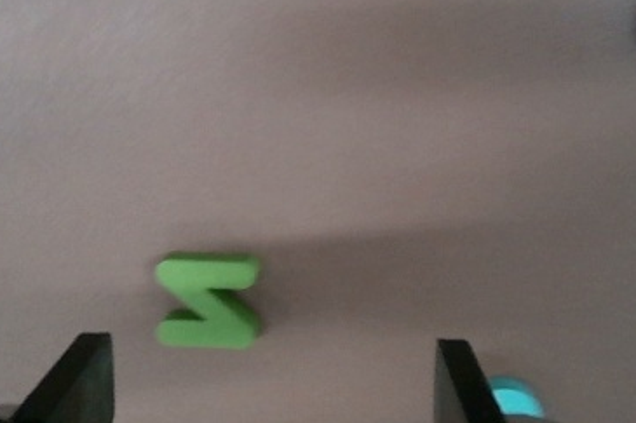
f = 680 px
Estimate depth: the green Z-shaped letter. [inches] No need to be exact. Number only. 9
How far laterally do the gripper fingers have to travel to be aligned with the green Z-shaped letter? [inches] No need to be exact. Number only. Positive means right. -1
